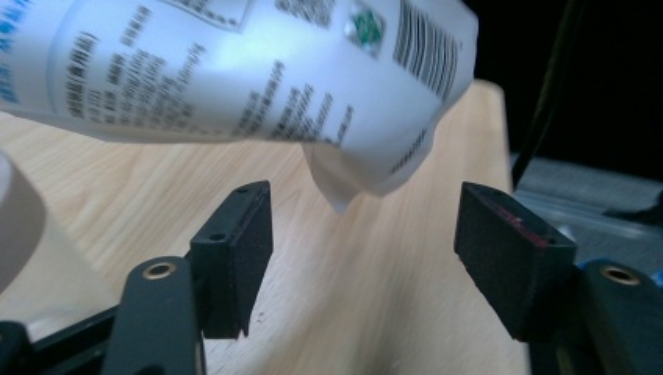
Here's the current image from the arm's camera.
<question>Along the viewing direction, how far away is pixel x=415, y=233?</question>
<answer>0.197 metres</answer>
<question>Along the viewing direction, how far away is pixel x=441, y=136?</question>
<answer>0.278 metres</answer>
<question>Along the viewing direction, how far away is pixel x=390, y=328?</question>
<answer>0.153 metres</answer>
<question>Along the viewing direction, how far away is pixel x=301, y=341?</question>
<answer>0.148 metres</answer>
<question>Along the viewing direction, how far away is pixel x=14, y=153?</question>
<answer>0.249 metres</answer>
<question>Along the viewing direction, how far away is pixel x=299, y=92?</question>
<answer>0.088 metres</answer>
